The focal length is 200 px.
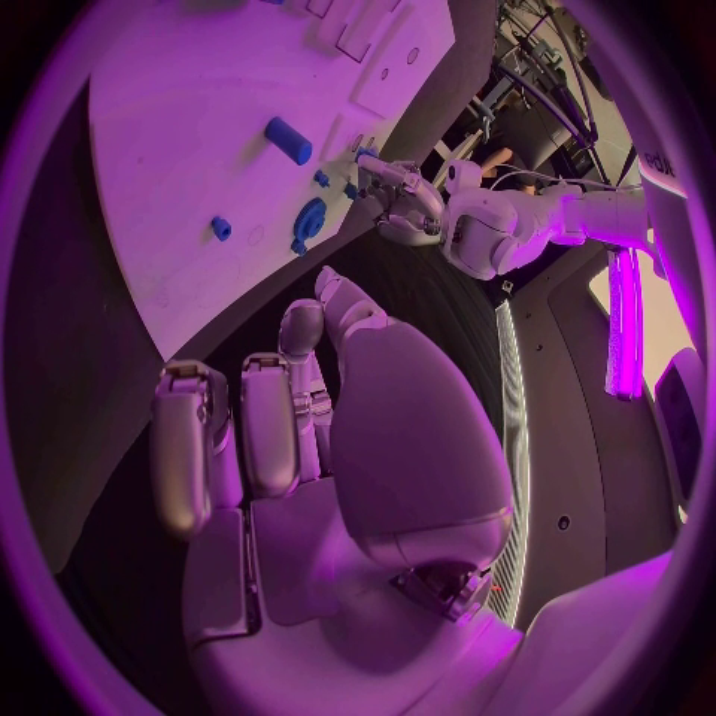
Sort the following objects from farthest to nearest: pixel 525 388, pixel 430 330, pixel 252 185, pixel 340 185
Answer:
1. pixel 525 388
2. pixel 430 330
3. pixel 340 185
4. pixel 252 185

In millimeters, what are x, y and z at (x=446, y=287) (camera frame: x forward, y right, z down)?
(1601, 823, -491)

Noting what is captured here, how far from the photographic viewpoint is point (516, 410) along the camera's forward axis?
4.549 ft

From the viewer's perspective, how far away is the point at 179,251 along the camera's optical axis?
0.110 meters

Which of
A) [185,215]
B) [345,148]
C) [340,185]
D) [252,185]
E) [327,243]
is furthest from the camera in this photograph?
[327,243]

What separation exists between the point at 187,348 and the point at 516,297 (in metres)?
3.350

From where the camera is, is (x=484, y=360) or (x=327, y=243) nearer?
(x=327, y=243)

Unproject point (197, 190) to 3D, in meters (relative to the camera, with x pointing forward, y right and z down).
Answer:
(0.093, -0.103, -0.090)

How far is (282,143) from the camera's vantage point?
0.106 meters

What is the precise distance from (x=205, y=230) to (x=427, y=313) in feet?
4.177

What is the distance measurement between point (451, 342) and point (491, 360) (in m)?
0.789

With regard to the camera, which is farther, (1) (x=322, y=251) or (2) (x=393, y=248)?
(2) (x=393, y=248)

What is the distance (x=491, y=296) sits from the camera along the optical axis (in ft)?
7.973

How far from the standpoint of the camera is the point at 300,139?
104mm

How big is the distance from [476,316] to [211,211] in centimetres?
222.5

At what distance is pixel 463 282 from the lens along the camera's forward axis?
6.386 ft

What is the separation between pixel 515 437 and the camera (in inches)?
49.84

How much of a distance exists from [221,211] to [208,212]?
14 mm

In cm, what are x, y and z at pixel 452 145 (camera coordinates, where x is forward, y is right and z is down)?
(112.3, 78.7, -133.2)

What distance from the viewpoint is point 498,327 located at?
2205 mm

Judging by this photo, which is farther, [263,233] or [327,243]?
[327,243]

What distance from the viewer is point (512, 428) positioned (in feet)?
4.365

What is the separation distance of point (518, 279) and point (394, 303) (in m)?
2.576
